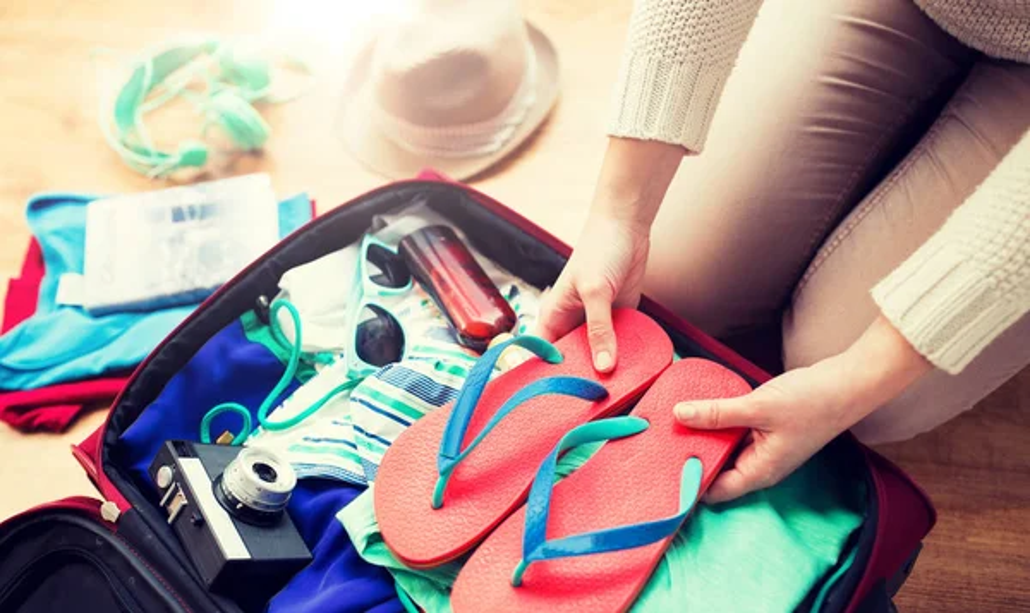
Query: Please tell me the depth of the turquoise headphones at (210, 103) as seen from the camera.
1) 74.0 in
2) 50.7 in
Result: 2)
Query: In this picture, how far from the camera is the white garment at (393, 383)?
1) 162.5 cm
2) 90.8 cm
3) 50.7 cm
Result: 2)
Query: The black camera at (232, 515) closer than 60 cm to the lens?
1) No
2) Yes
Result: 1)
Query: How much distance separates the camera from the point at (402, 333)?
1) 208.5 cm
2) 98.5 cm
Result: 2)
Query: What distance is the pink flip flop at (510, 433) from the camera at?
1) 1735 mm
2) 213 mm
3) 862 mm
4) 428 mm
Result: 3)
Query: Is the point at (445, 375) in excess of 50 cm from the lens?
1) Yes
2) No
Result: 1)
